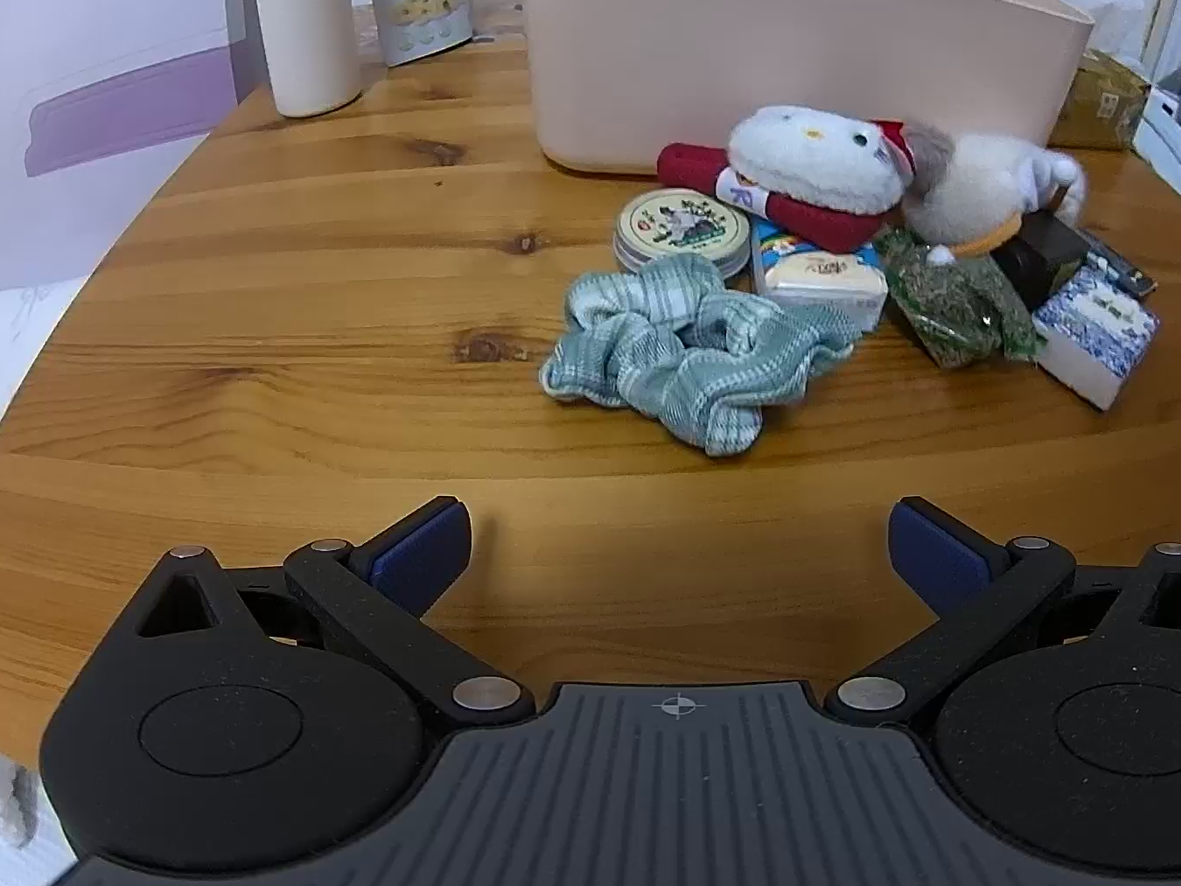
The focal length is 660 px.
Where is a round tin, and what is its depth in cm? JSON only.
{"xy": [683, 230], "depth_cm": 24.8}
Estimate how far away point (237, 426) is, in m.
0.188
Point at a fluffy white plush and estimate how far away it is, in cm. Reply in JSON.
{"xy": [989, 186], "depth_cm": 22.9}
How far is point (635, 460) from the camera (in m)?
0.195
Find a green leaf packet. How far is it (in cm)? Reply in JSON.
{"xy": [954, 300], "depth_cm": 22.0}
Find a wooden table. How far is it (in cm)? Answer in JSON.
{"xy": [290, 317], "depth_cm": 22.9}
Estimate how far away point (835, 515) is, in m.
0.185
